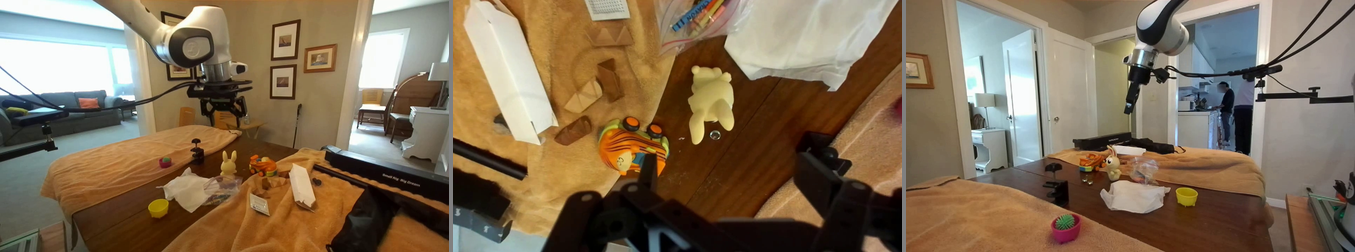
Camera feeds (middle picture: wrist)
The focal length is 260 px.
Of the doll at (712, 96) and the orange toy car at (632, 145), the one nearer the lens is the doll.
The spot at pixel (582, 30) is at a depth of thirty-five centimetres.
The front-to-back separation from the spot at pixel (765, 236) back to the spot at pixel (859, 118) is thirty-three centimetres.
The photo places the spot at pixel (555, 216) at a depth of sixty-one centimetres.
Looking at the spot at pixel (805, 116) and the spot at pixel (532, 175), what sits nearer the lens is the spot at pixel (805, 116).
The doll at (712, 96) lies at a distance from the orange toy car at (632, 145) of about seventeen centimetres.
